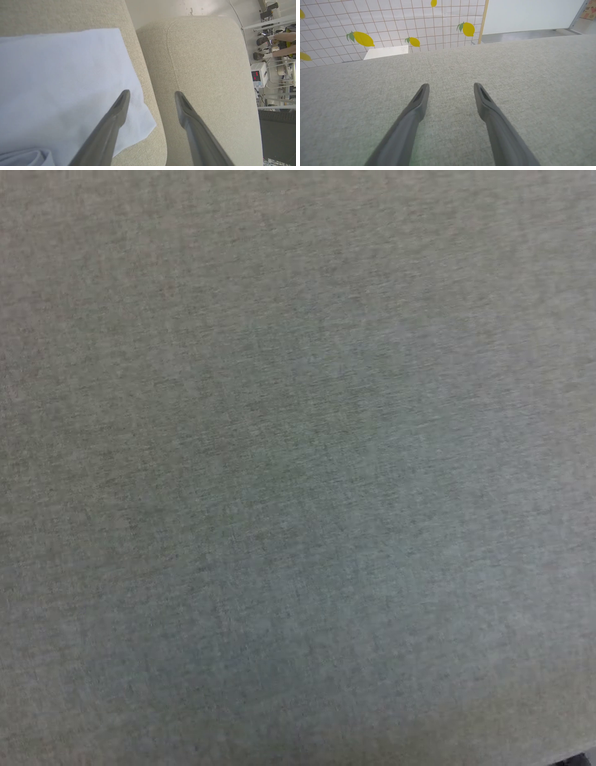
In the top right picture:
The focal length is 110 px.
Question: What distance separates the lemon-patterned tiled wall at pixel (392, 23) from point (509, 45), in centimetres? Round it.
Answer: Approx. 57 centimetres

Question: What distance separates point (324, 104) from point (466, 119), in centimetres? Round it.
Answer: Approx. 19 centimetres

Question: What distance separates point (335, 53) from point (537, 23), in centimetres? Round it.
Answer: Approx. 158 centimetres

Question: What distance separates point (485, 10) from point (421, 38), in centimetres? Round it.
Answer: Approx. 40 centimetres

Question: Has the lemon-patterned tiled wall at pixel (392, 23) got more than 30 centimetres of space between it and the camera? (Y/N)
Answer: Y

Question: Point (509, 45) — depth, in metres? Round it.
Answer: Approx. 0.27 metres

